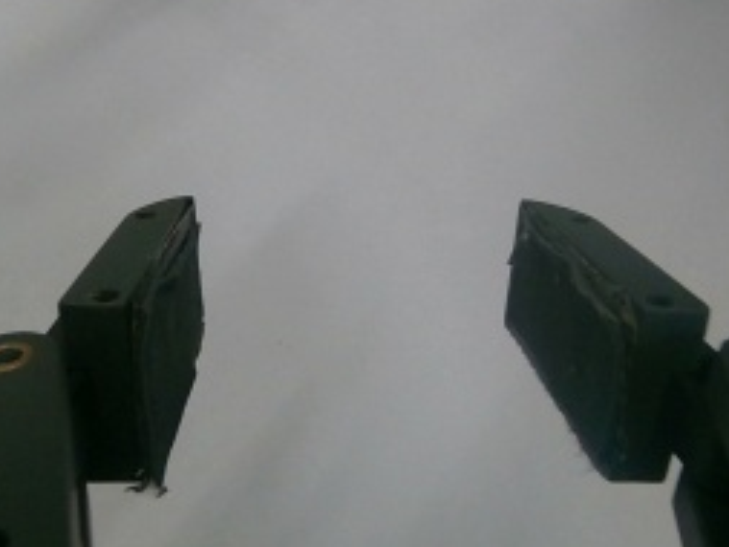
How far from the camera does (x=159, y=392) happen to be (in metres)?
0.084

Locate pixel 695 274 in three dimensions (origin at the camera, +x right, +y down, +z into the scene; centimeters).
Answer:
(11.4, 0.0, 22.5)

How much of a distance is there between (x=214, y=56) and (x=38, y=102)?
6.2 centimetres

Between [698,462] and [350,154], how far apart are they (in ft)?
0.523

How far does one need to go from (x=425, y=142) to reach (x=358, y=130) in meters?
0.024

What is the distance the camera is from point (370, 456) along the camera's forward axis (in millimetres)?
179

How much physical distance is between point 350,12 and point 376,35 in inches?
0.57

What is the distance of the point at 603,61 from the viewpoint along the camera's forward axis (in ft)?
0.840

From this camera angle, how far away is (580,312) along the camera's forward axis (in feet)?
0.299

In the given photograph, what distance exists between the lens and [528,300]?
0.359ft

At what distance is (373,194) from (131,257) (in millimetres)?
136

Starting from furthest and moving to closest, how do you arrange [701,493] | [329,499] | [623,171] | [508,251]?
1. [623,171]
2. [508,251]
3. [329,499]
4. [701,493]

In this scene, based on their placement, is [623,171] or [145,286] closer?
[145,286]

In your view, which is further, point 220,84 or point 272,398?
point 220,84

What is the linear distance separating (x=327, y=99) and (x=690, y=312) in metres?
0.168

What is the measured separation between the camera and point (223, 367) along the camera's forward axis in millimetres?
180

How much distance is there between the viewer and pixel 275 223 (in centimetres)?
20.0

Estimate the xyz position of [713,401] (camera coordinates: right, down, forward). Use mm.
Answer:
(40, 15, 75)

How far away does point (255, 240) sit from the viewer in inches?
7.74

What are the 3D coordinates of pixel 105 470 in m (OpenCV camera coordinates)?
(-0.033, 0.025, 0.079)

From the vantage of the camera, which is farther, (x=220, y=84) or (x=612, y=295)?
(x=220, y=84)

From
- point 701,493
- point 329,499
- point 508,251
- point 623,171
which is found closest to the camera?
point 701,493

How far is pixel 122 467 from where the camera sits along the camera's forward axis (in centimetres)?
7.8
